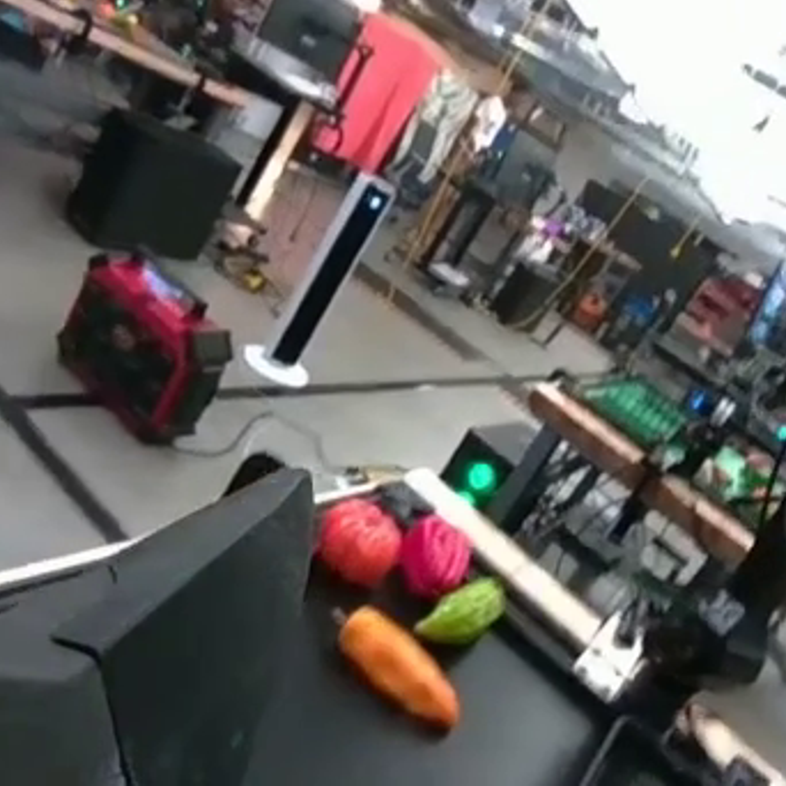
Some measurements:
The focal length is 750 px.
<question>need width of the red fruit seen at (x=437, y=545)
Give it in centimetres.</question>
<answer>6.8 cm</answer>
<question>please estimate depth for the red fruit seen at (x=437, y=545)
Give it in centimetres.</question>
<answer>75.8 cm</answer>
